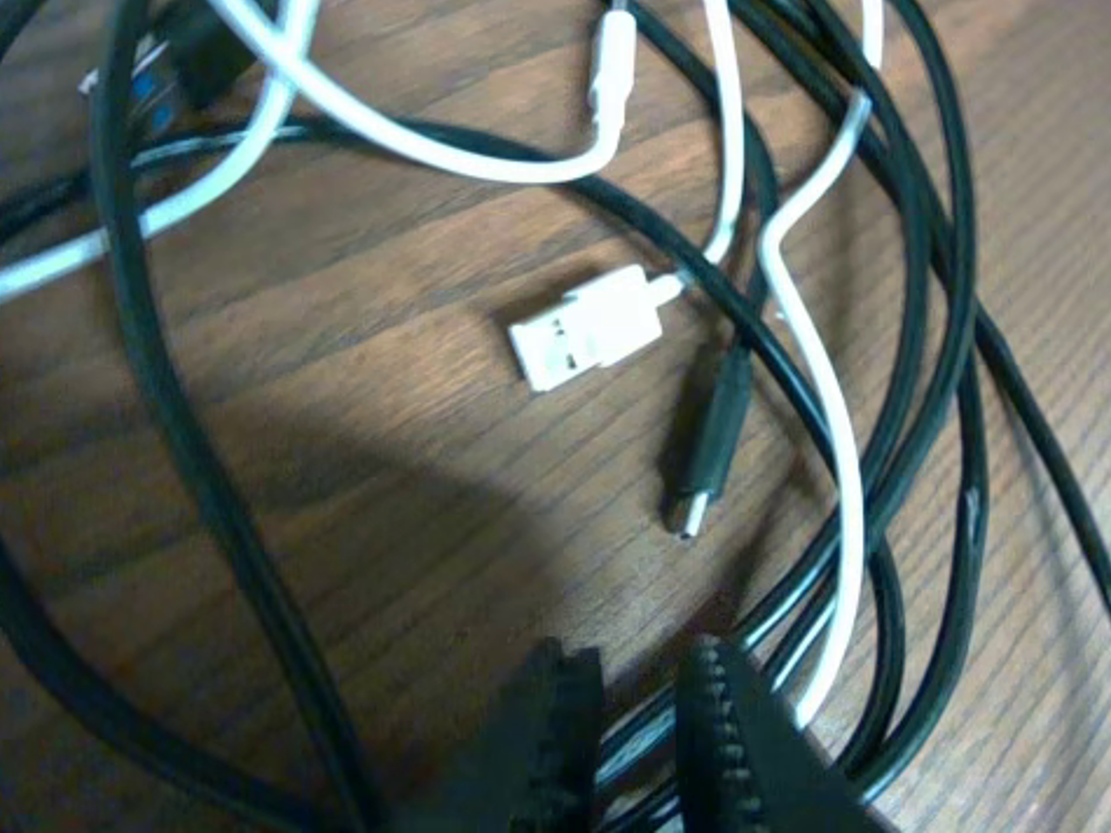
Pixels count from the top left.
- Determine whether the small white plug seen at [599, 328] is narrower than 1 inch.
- Yes.
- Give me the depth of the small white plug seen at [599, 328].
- ~5.4 inches.
